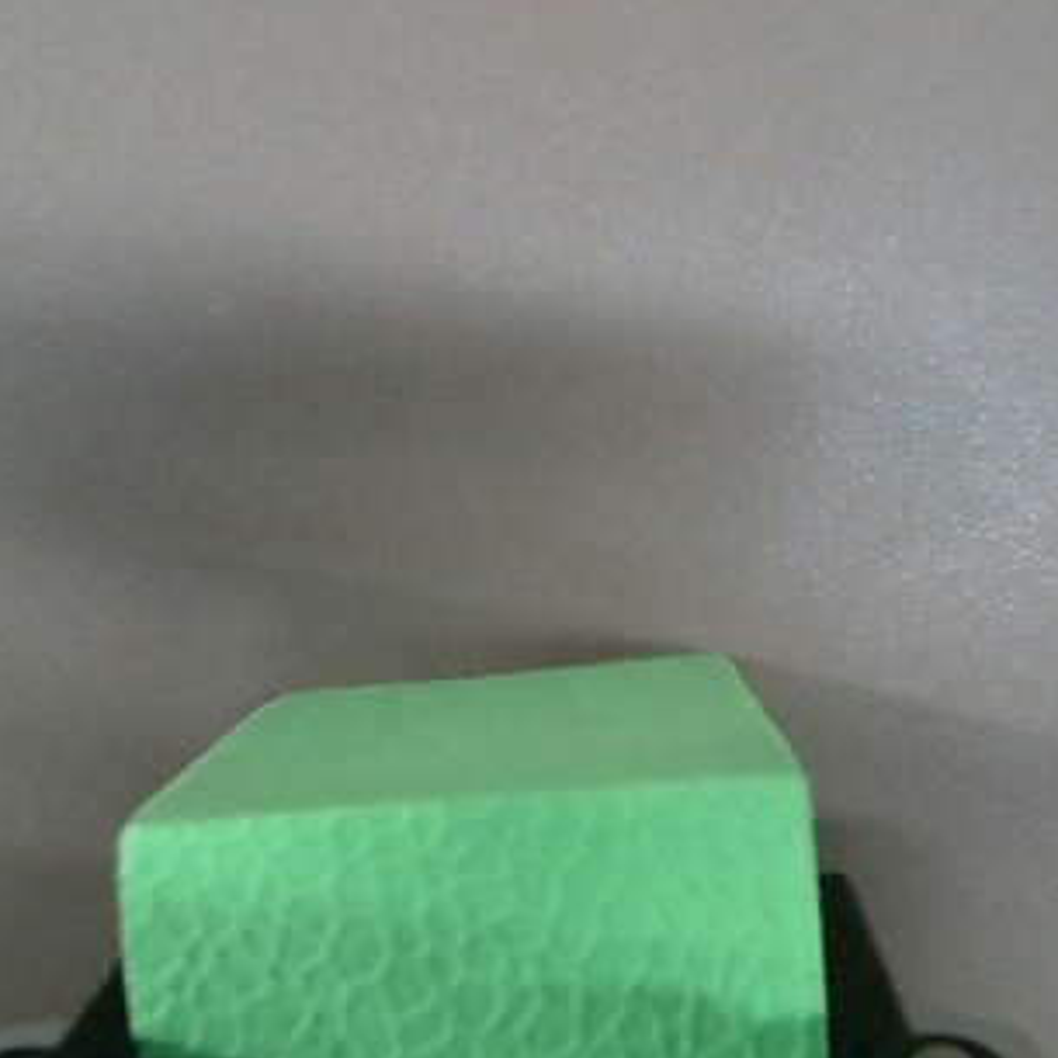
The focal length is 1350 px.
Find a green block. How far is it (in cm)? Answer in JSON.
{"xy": [476, 993], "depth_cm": 11.2}
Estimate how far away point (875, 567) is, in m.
0.171
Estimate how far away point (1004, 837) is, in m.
0.171
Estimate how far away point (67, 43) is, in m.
0.174
